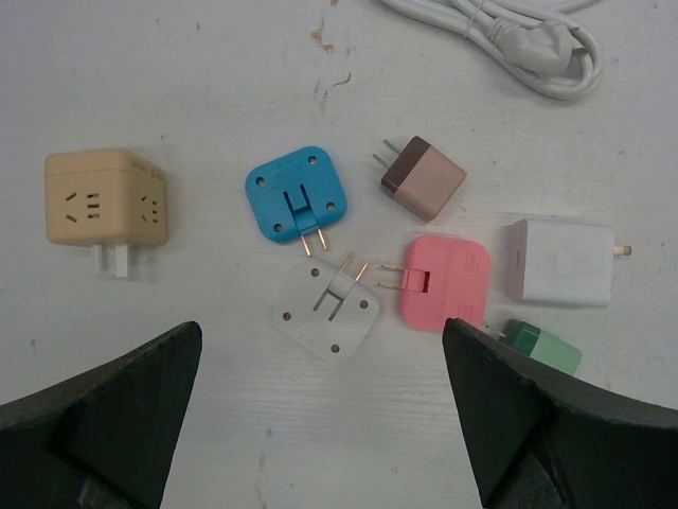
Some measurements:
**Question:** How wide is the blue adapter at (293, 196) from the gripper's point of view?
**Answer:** 0.066m wide.

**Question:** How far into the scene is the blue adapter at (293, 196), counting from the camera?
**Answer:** About 0.287m from the camera.

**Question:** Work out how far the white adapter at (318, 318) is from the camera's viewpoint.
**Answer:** It's roughly 0.282m from the lens.

